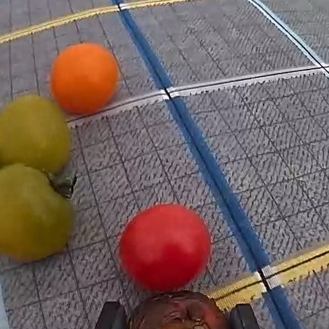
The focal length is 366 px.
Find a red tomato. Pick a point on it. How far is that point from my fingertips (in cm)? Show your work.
Where the fingertips would meet: pixel (175, 313), depth ≈ 13.1 cm
Red tomato: pixel (166, 246), depth ≈ 11.4 cm
Ahead = object depth − fingertip depth = 11.4 − 13.1 = -1.7 cm
Right of the fingertips ≈ -0.3 cm
Down from the fingertips ≈ -2.6 cm
Straight-line distance = √(ahead² + right² + down²) = √((-1.7)² + (-0.3)² + (-2.6)²) = 3.1 cm
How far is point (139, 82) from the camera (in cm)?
19.1
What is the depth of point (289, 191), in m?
0.156
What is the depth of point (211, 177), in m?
0.159
